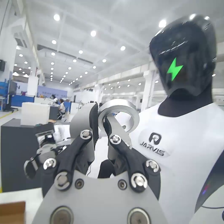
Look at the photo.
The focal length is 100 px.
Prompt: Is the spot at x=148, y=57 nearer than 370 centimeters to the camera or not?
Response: nope

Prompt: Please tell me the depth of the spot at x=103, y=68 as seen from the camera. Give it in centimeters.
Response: about 759.0 centimeters

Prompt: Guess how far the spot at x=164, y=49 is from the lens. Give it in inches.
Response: about 12.2 inches

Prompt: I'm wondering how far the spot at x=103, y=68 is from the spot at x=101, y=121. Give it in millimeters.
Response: about 8184 millimeters

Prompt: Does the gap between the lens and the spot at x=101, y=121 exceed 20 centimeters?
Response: nope

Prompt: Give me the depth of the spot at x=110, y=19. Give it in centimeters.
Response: about 388.7 centimeters

